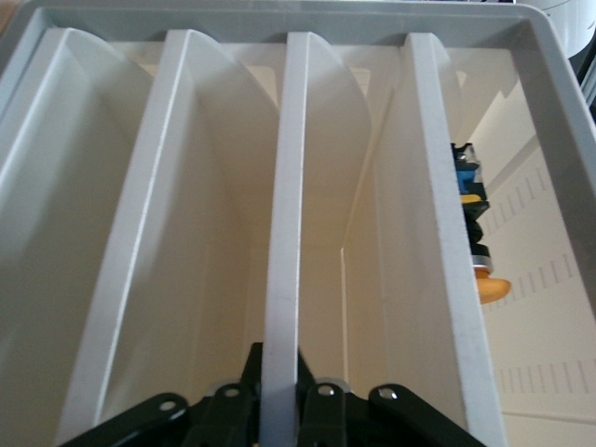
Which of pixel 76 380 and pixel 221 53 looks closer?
pixel 76 380

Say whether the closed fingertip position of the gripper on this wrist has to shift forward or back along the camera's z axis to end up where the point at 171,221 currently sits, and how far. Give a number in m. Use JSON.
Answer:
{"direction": "forward", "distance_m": 0.023}

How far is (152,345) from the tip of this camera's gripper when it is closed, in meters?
0.06

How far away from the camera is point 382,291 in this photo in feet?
0.78

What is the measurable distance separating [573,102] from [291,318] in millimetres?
171

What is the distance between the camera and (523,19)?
19.6 centimetres

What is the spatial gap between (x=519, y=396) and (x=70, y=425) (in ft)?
0.72

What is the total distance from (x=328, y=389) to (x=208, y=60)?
0.607 feet

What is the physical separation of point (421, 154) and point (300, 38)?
0.09m

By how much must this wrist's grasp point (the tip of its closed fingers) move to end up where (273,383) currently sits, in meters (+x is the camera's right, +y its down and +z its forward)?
(0.001, -0.009, -0.042)

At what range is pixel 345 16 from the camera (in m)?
0.19

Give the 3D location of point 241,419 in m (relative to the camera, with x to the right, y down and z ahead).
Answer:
(-0.017, 0.055, 0.103)

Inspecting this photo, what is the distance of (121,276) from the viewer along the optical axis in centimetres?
14.4

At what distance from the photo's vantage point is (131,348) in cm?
14.9

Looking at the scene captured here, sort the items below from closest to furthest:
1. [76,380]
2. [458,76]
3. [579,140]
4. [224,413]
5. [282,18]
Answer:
[224,413]
[76,380]
[579,140]
[282,18]
[458,76]

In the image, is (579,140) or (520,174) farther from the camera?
(520,174)

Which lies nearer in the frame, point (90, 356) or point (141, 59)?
point (90, 356)

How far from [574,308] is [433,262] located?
75 mm

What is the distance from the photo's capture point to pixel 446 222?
0.501ft

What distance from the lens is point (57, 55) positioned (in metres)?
0.19

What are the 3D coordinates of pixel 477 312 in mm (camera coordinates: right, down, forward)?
(67, 32, 137)

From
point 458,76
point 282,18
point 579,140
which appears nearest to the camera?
point 579,140

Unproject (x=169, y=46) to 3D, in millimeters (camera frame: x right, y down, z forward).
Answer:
(-71, -99, 195)

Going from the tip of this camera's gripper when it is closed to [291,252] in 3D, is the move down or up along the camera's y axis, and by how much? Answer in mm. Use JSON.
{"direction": "up", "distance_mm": 52}

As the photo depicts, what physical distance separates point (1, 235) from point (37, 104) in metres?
0.07

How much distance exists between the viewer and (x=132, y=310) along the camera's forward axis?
0.488 ft

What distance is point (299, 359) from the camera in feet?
0.47
